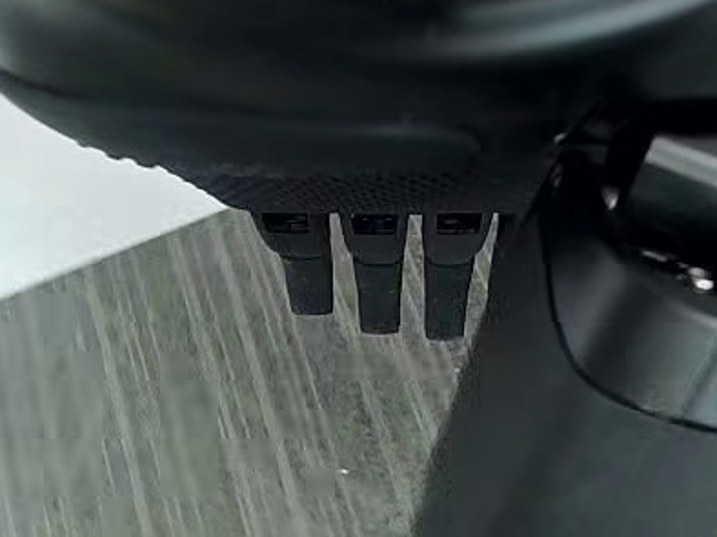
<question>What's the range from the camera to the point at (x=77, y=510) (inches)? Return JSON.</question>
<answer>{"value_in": 23.5}</answer>
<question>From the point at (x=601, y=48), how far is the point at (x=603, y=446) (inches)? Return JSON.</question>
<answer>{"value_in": 1.7}</answer>
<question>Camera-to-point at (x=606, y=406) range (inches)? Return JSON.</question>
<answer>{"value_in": 2.4}</answer>
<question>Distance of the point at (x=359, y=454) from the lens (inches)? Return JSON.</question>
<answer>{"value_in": 22.2}</answer>
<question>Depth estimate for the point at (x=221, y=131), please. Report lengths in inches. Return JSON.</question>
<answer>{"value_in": 2.4}</answer>
